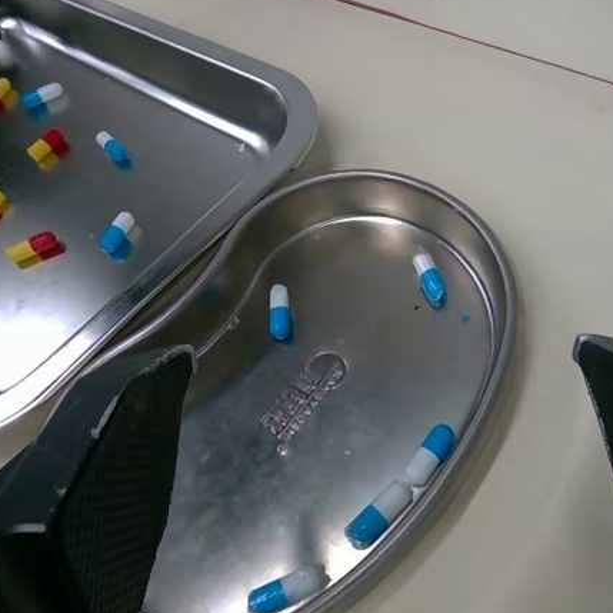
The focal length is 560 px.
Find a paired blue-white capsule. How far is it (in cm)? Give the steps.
Pixel: (286, 592)
Edges: (249, 608), (324, 574)
Apparent size = sqrt((324 - 249)**2 + (608 - 574)**2) = 82 px
Physical size ~ 2.2 cm
Distance from the camera = focal length * physical size / apparent size = 560 * 2.2 / 82 = 15.0 cm
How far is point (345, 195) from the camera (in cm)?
21.8
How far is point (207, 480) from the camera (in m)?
0.177
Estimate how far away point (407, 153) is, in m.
0.239
